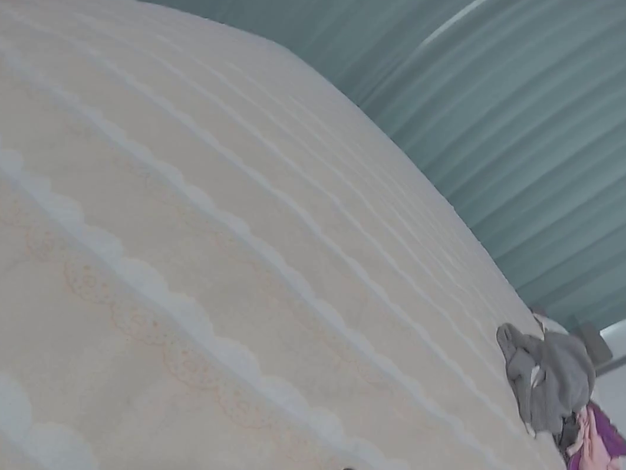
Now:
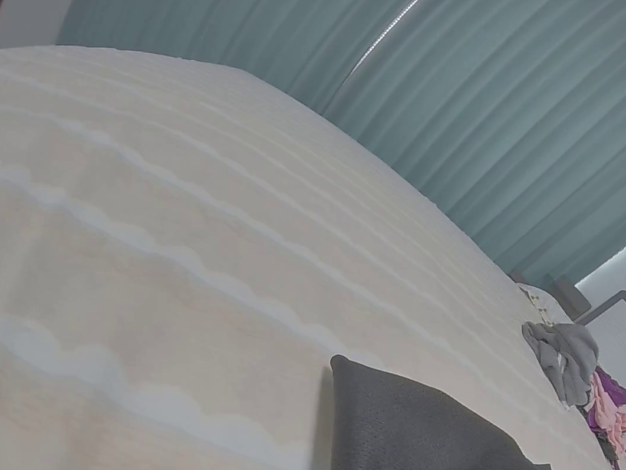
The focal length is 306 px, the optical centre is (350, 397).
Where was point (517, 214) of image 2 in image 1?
[548, 242]
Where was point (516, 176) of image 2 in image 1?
[553, 200]
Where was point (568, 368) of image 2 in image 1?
[544, 382]
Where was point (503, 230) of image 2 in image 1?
[532, 258]
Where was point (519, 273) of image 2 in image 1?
[541, 307]
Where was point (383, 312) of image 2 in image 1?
[142, 164]
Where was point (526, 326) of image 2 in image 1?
[504, 329]
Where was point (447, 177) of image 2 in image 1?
[480, 190]
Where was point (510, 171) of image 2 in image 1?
[547, 195]
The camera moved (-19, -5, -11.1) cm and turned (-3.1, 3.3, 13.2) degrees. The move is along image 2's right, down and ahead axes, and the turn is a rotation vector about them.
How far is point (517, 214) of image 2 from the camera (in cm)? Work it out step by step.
In image 1: (548, 242)
Lens distortion: too large to triangulate
Depth ≈ 136.1 cm
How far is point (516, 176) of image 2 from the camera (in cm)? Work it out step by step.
In image 1: (553, 200)
Lens distortion: too large to triangulate
Depth ≈ 120.1 cm
